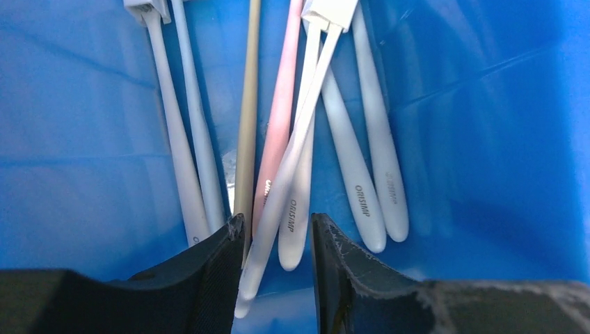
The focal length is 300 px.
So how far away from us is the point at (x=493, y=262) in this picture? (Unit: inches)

About 3.9 in.

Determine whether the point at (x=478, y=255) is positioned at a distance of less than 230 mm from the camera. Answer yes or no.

Yes.

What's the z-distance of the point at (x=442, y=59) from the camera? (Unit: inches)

The point at (x=442, y=59) sits about 4.2 in away.

